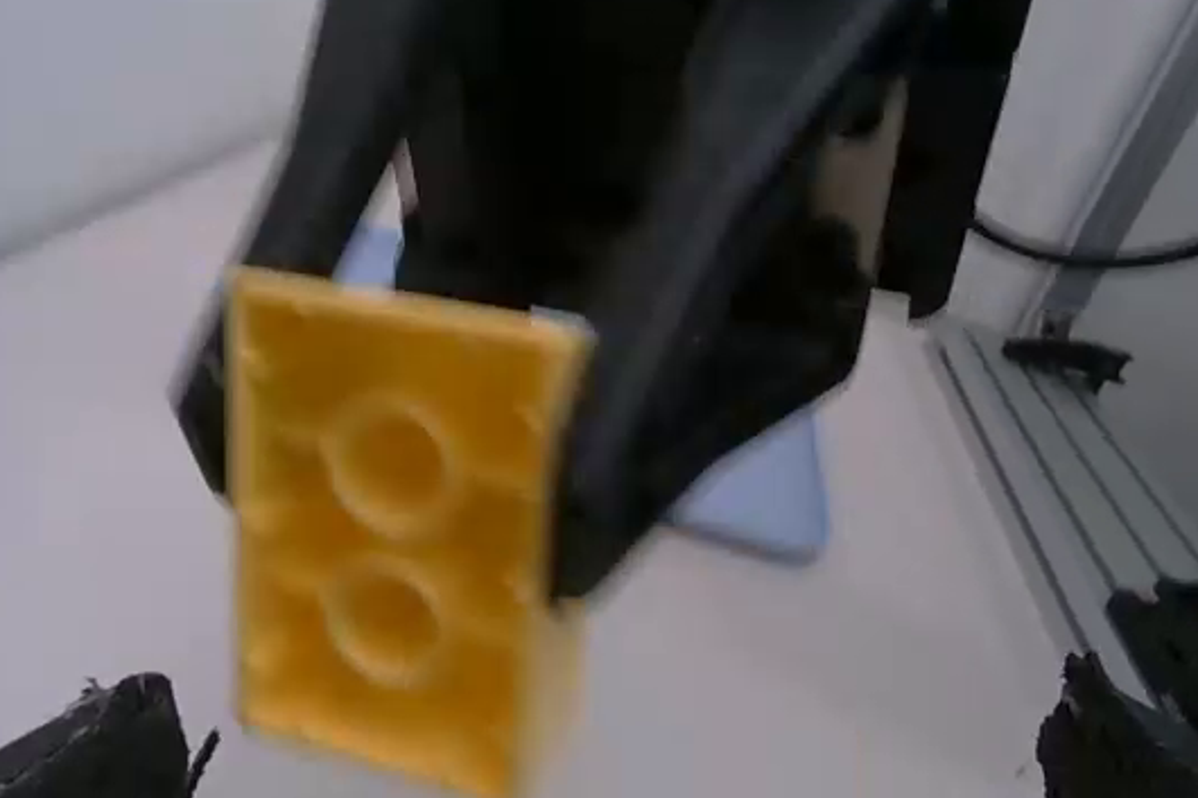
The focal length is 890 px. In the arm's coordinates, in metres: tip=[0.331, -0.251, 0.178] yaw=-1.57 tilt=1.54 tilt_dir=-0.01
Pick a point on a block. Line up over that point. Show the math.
Block: at (407, 647)
Spot straight below the gripper: (609, 728)
Offset right in the image ~ -0.022 m
Offset up in the image ~ -0.009 m, ignoring height (the point only appears above the landing spot because of the viewpoint)
Image right, in the arm's axes = (cos(yaw), sin(yaw)) = (cos(-1.57), sin(-1.57)) = (0.001, -1.000)
Image up, in the arm's axes = (-sin(yaw), cos(yaw)) = (1.000, 0.001)
Move = offset right * image right + offset up * image up = -0.022 * (0.001, -1.000) + (-0.009) * (1.000, 0.001) = (-0.009, 0.022) m
Goal = tip + move = (0.331, -0.251) + (-0.009, 0.022) = (0.322, -0.229) m
Distance to move = sqrt((-0.009)**2 + 0.022**2) = 0.024 m
Already lined up (within 0.02 m)? 0.024 >= 0.02, so no
